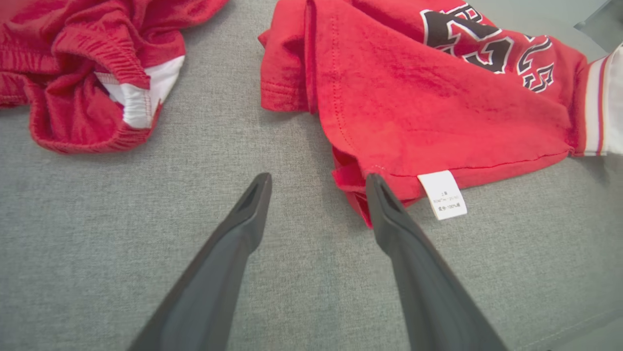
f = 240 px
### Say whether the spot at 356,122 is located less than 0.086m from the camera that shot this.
No

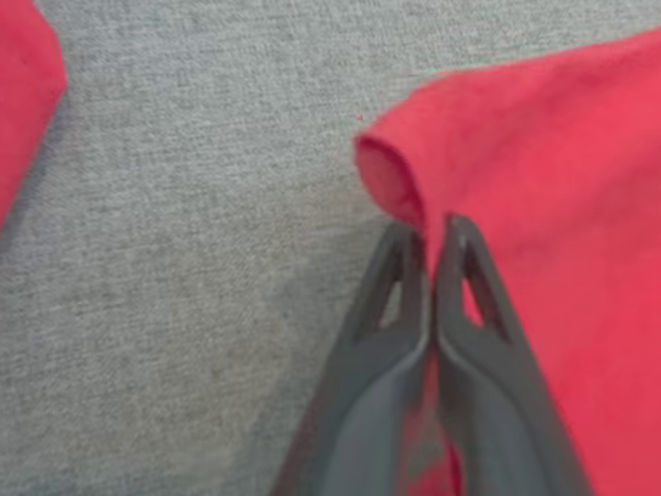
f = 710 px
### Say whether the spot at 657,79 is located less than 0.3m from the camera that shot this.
Yes

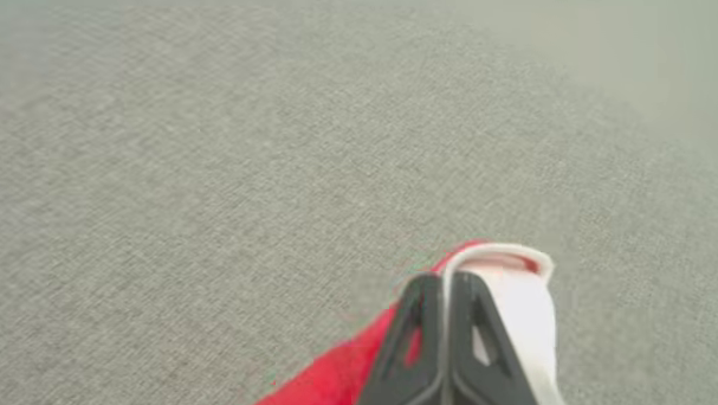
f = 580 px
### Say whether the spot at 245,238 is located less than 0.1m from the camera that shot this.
No

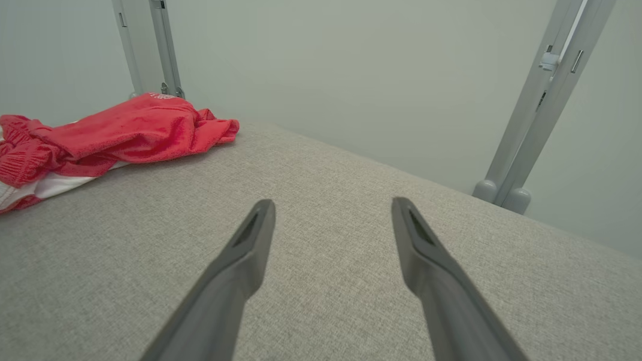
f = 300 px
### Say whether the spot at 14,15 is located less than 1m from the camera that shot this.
Yes

